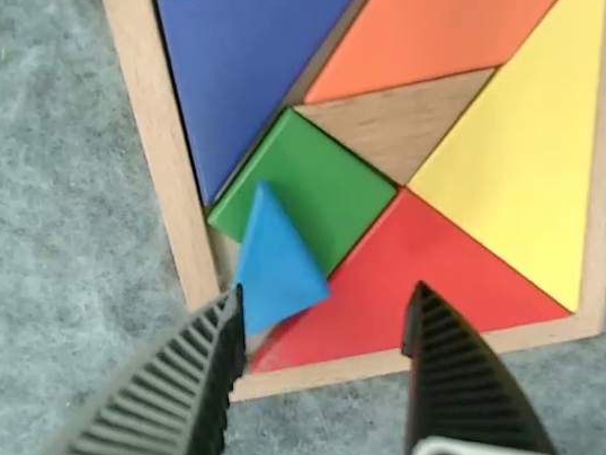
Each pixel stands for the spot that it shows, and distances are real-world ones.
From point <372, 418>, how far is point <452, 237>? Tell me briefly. Best guess: 6.7 cm.
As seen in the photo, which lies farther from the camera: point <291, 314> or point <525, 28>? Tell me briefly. Point <291, 314> sits farther back.
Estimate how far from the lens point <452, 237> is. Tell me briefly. The camera is 13.6 cm from point <452, 237>.
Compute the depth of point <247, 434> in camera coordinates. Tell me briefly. Close to 16.2 cm.
